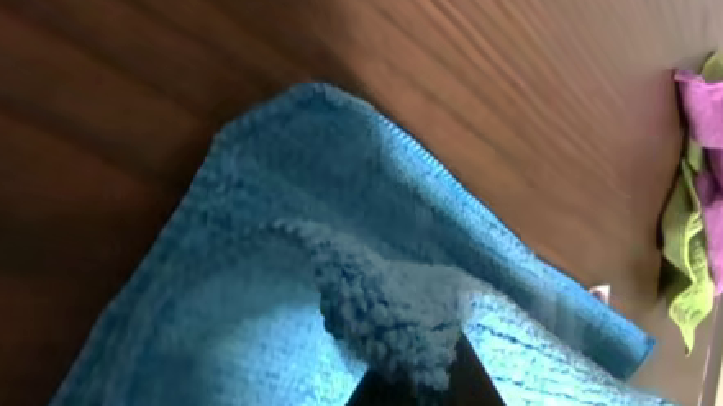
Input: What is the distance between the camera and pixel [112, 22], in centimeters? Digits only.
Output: 9.3
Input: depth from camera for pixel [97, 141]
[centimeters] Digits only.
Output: 9.5
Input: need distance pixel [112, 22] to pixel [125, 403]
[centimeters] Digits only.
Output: 6.8
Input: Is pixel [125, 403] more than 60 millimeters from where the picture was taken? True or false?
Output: true
